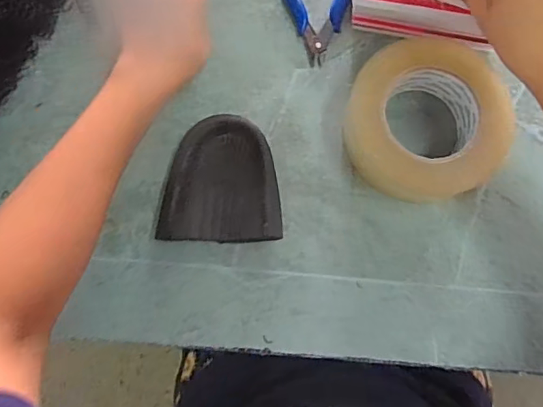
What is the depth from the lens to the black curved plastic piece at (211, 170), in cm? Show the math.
Edge pixels: (155, 229), (283, 230)
True span across the view ≈ 10.7 cm
Apparent span = √((283 - 155)² + (230 - 229)²) = 128 px
Focal length ≈ 510 px
Distance from the camera = focal length · true span / apparent span = 510 · 10.7 / 128 = 42.6 cm
